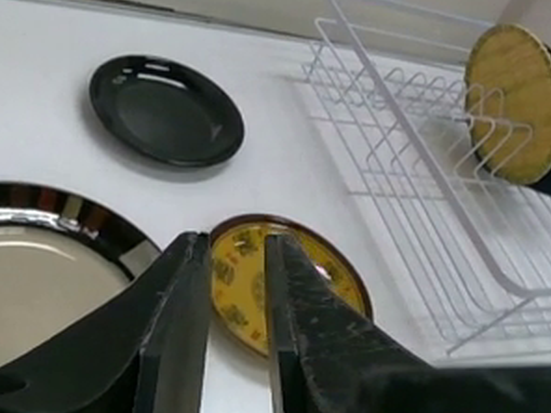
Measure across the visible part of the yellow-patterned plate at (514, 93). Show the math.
True size ≈ 17.0 cm
Edge pixels: (517, 26), (517, 183)
Apparent size = 183 − 26 = 157 px
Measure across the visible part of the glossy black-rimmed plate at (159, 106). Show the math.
True size ≈ 15.0 cm
Edge pixels: (93, 74), (239, 148)
Apparent size = √((239 − 93)² + (148 − 74)²) = 164 px
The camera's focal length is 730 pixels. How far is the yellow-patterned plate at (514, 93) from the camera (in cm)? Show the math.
Distance from the camera = focal length × true size / apparent size = 730 × 17.0 / 157 = 79.0 cm
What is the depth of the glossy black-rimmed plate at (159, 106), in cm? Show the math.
Distance from the camera = focal length × true size / apparent size = 730 × 15.0 / 164 = 66.8 cm
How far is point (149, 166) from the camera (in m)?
0.63
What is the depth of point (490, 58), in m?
0.84
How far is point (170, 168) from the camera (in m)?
0.64
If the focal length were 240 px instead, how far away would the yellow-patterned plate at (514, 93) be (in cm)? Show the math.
Distance from the camera = focal length × true size / apparent size = 240 × 17.0 / 157 = 26.0 cm
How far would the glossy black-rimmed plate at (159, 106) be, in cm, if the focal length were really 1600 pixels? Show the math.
Distance from the camera = focal length × true size / apparent size = 1600 × 15.0 / 164 = 146.3 cm
